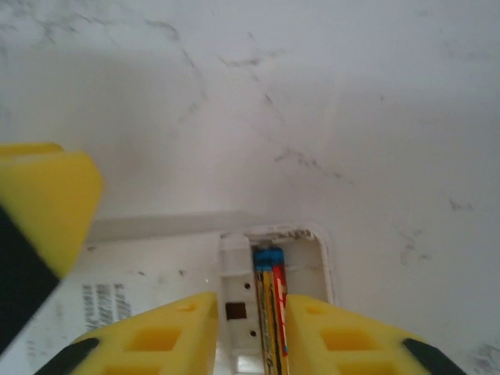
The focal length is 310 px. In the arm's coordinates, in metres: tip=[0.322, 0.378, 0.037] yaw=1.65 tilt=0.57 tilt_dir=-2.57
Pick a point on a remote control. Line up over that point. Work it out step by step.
Remote control: at (141, 289)
Going straight down, the gripper lands at: (267, 292)
Gap right in the image ≈ -0.055 m
Gap up in the image ≈ -0.004 m
Image right, in the arm's axes = (cos(yaw), sin(yaw)) = (cos(1.65), sin(1.65)) = (-0.079, 0.997)
Image up, in the arm's axes = (-sin(yaw), cos(yaw)) = (-0.997, -0.079)
Move = gap right × image right + gap up × image up = -0.055 × (-0.079, 0.997) + (-0.004) × (-0.997, -0.079) = (0.008, -0.055) m
New position = tip + move = (0.322, 0.378) + (0.008, -0.055) = (0.330, 0.323) m
Length of the move = √(0.008² + (-0.055)²) = 0.056 m
Already lined up (within 0.02 m)? 0.056 ≥ 0.02, so no
